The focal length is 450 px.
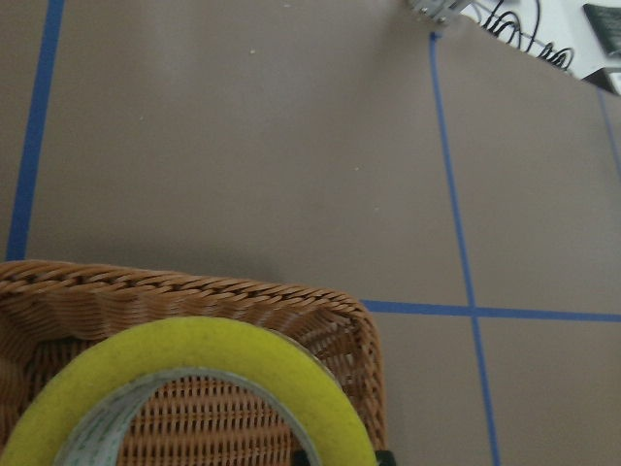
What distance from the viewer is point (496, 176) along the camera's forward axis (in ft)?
1.798

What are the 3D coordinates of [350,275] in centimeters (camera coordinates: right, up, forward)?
(3.6, -3.6, 40.2)

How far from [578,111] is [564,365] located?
0.413 metres

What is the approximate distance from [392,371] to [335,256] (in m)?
0.113

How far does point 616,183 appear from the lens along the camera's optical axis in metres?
0.700

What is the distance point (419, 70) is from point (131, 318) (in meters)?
0.427

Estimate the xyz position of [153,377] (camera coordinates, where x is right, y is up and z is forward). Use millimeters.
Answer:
(-45, -41, 130)

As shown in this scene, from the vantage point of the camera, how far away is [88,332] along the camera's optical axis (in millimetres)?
268

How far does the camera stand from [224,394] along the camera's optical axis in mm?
308

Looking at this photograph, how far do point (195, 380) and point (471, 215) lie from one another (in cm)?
34.8

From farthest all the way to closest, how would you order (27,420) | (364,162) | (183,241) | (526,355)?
1. (526,355)
2. (364,162)
3. (183,241)
4. (27,420)

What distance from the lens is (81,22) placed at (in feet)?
1.115

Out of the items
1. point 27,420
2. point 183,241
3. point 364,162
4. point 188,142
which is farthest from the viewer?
point 364,162

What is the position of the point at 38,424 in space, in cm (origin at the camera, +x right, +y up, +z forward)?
(-7.5, -5.2, 12.3)

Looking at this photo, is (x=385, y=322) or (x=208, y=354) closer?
(x=208, y=354)

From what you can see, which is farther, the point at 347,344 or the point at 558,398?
the point at 558,398

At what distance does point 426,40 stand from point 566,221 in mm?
300

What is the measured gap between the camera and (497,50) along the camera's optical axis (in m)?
0.628

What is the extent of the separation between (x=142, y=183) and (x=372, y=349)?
204mm

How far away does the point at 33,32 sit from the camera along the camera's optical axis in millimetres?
321

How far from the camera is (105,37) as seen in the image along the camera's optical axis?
13.62 inches

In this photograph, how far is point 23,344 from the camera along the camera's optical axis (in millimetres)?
249

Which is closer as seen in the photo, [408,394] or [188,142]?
[188,142]
